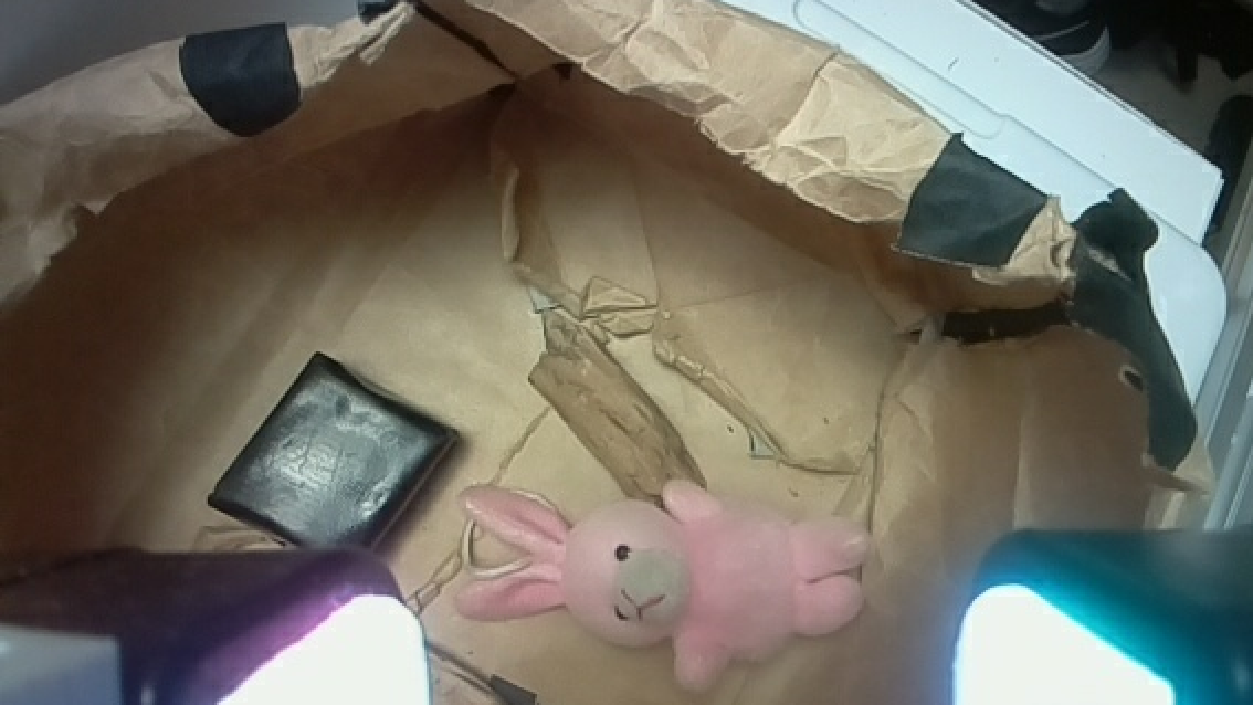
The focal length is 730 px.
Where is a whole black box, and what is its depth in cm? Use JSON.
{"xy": [339, 447], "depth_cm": 18.7}
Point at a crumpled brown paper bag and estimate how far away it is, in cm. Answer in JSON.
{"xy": [730, 100], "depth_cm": 12.9}
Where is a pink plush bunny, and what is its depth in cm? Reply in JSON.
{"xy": [675, 575], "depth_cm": 18.4}
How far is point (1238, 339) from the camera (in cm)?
24.3
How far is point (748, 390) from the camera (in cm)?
22.4
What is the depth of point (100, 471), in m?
0.186
